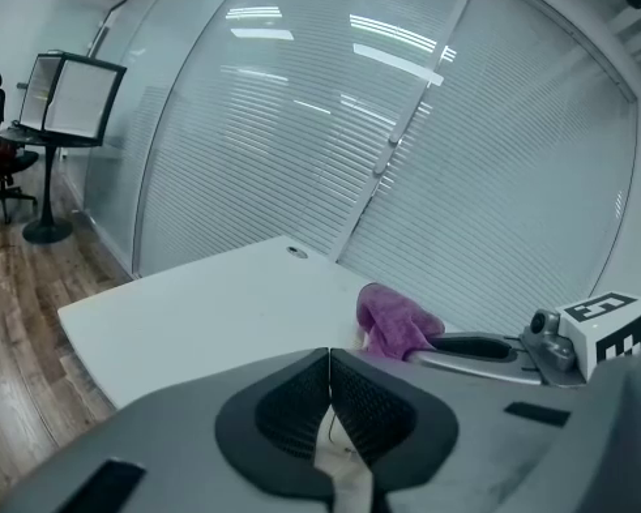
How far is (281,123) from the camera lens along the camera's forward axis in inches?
23.97

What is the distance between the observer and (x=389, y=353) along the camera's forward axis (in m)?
0.152

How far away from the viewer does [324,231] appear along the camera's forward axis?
65.8cm

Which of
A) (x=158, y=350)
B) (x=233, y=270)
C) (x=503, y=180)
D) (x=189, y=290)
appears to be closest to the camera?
(x=158, y=350)

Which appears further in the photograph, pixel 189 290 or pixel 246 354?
pixel 189 290

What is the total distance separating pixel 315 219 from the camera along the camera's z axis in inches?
25.85

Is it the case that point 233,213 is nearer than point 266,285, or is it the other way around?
point 266,285

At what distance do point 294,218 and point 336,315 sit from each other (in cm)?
40.7

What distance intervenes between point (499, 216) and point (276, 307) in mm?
718

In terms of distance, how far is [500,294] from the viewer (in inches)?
21.79

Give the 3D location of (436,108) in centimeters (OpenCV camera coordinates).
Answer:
(36.5, -47.1, 47.9)

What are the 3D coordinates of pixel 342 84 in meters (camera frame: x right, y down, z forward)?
(0.067, -0.574, 0.527)

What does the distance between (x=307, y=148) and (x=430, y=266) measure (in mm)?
573

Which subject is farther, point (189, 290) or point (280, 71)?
point (280, 71)

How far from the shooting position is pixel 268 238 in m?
0.715

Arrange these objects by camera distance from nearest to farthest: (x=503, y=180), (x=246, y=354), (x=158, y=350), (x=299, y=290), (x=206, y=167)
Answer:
(x=158, y=350) → (x=246, y=354) → (x=299, y=290) → (x=503, y=180) → (x=206, y=167)

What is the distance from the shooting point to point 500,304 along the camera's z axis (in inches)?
22.06

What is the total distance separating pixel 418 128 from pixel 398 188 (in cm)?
20.7

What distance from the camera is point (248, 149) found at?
660 mm

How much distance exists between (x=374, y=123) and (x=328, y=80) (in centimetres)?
23.0

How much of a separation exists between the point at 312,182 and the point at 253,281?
412 millimetres

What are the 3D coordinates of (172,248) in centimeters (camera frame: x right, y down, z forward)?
(-74.8, -3.6, 88.2)

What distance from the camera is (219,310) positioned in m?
0.258
